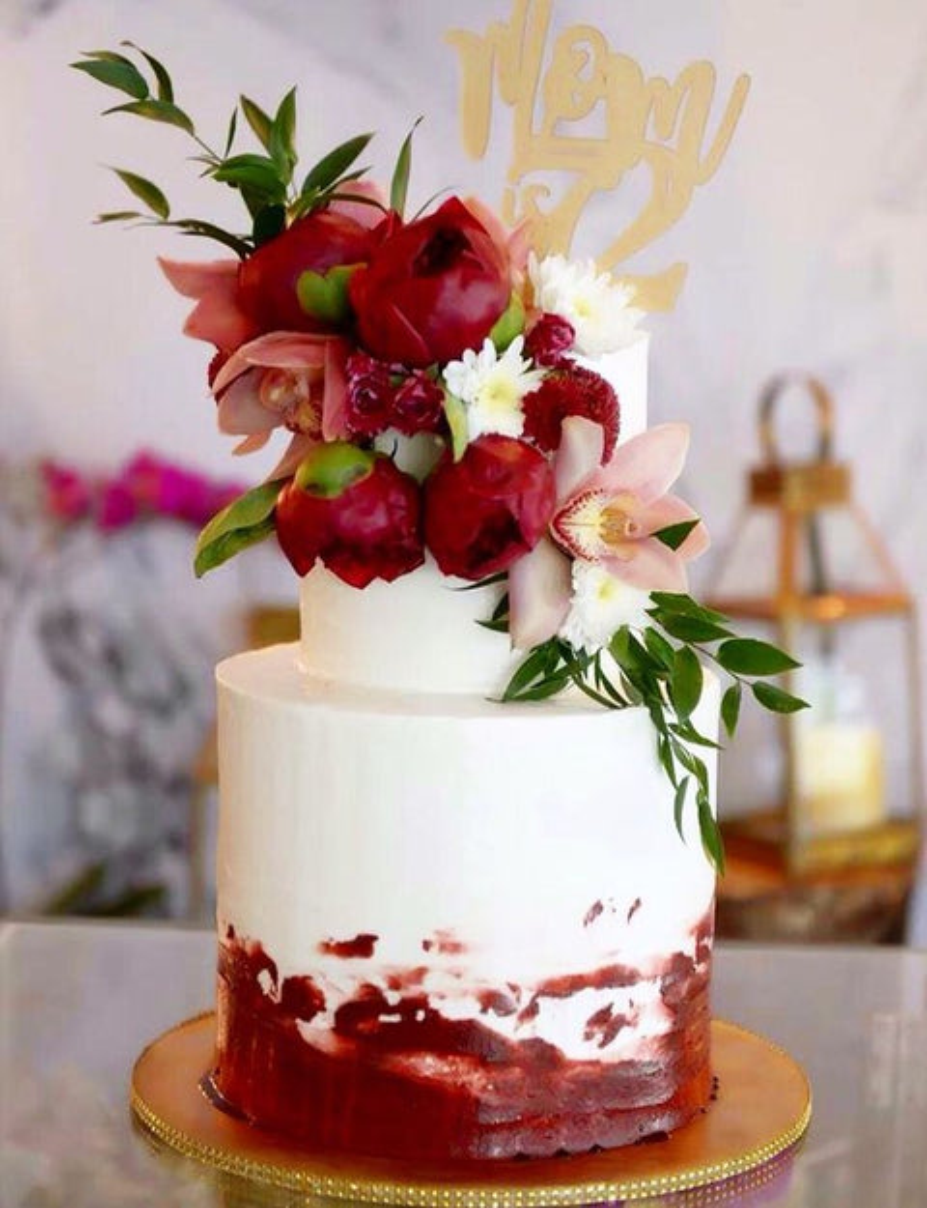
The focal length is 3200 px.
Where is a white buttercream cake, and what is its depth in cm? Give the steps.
Position in the image: (452, 890)
Endpoints: (365, 588), (528, 1150)
Size in pixels = √((528 − 365)² + (1150 − 588)²) = 585 px
Physical size ≈ 23.8 cm
Depth = focal length × physical size ÷ size in pixels = 3200 × 23.8 ÷ 585 = 130.2 cm
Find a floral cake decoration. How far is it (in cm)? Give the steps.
Position in the image: (449, 420)
Endpoints: (101, 55), (732, 727)
Size in pixels = √((732 − 101)² + (727 − 55)²) = 922 px
Physical size ≈ 36.5 cm
Depth = focal length × physical size ÷ size in pixels = 3200 × 36.5 ÷ 922 = 126.7 cm
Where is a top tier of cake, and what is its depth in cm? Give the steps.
Position in the image: (431, 602)
Endpoints: (338, 683), (647, 343)
Size in pixels = √((647 − 338)² + (683 − 343)²) = 459 px
Physical size ≈ 19.0 cm
Depth = focal length × physical size ÷ size in pixels = 3200 × 19.0 ÷ 459 = 132.5 cm
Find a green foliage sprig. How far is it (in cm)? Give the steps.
Position in the image: (230, 163)
Endpoints: (72, 66), (400, 209)
Size in pixels = √((400 − 72)² + (209 − 66)²) = 358 px
Physical size ≈ 14.4 cm
Depth = focal length × physical size ÷ size in pixels = 3200 × 14.4 ÷ 358 = 128.7 cm
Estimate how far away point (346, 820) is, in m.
1.297
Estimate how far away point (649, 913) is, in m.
1.318
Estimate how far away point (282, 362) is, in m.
1.258
